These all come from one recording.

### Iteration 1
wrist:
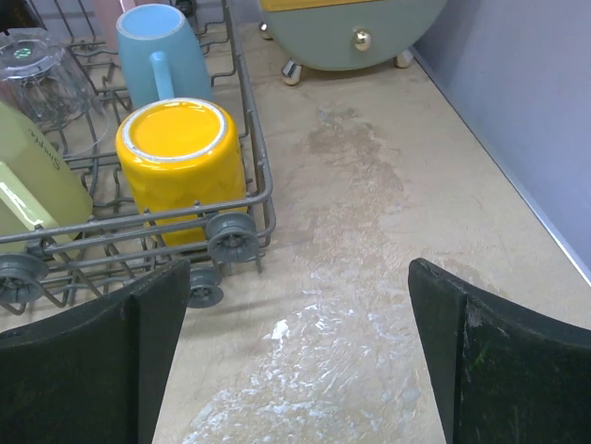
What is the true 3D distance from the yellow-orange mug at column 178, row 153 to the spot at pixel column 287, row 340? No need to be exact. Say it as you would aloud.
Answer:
fifteen centimetres
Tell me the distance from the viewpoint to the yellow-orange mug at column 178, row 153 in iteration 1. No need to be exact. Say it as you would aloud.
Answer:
twenty-four centimetres
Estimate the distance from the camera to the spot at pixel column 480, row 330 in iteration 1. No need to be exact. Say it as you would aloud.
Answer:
nine centimetres

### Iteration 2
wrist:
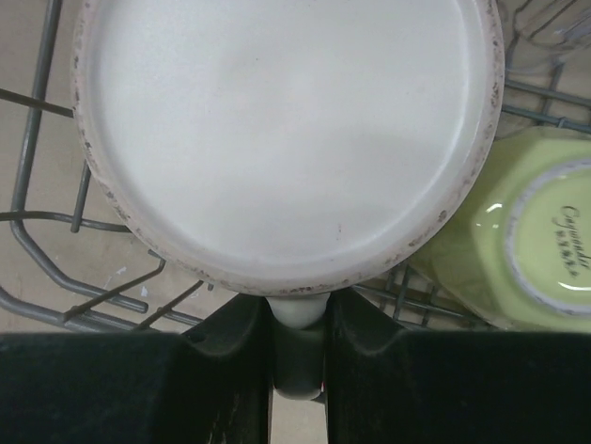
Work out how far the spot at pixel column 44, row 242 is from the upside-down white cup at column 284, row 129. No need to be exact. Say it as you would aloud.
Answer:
twenty-five centimetres
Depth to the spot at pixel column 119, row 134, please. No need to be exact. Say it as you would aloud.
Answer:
nine centimetres

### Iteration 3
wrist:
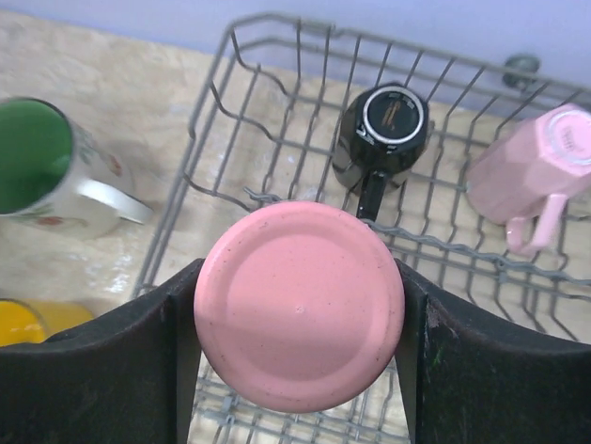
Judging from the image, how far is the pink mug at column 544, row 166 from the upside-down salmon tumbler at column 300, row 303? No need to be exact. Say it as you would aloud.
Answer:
twenty-seven centimetres
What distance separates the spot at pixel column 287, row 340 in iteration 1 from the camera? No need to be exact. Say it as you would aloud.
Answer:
twenty-six centimetres
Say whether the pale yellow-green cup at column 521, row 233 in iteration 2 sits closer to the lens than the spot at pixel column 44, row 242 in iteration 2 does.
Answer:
yes
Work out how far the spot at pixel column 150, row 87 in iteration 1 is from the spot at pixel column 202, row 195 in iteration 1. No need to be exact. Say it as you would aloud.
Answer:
fifteen centimetres
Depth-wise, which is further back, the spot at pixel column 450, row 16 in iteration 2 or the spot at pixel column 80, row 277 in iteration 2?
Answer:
the spot at pixel column 80, row 277 in iteration 2
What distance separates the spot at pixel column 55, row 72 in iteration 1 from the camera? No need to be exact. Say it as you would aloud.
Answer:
thirty-two centimetres
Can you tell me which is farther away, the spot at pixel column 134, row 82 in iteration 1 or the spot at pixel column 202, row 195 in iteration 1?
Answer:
the spot at pixel column 134, row 82 in iteration 1
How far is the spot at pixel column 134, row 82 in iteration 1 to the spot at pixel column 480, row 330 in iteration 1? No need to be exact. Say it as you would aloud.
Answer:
thirty-five centimetres
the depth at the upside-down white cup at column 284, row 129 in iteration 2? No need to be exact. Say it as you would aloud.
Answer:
nine centimetres
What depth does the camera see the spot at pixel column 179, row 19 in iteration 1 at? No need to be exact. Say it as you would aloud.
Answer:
thirty-two centimetres
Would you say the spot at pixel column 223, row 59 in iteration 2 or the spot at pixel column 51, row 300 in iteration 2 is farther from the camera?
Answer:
the spot at pixel column 51, row 300 in iteration 2
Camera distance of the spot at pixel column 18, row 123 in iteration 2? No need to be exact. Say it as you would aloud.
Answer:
twenty-six centimetres
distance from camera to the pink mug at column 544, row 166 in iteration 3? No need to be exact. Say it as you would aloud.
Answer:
twenty-nine centimetres
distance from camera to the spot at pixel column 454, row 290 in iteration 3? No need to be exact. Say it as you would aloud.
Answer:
thirty-seven centimetres
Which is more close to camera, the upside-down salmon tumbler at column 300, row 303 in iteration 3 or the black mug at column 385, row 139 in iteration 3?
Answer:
the upside-down salmon tumbler
